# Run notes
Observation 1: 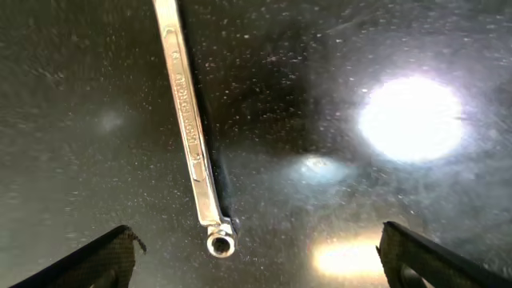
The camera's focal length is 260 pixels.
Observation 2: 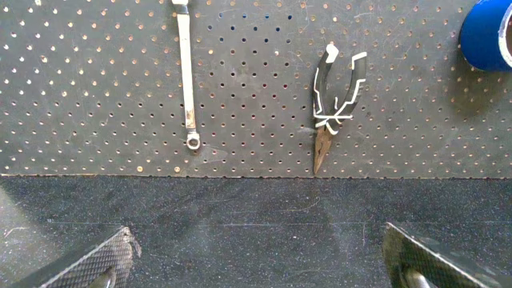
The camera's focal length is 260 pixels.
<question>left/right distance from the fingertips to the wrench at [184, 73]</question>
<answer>Left 3.7in.</answer>
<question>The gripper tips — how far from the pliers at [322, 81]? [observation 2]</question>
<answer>10.5in.</answer>
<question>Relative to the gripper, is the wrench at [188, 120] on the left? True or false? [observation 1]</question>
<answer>True.</answer>
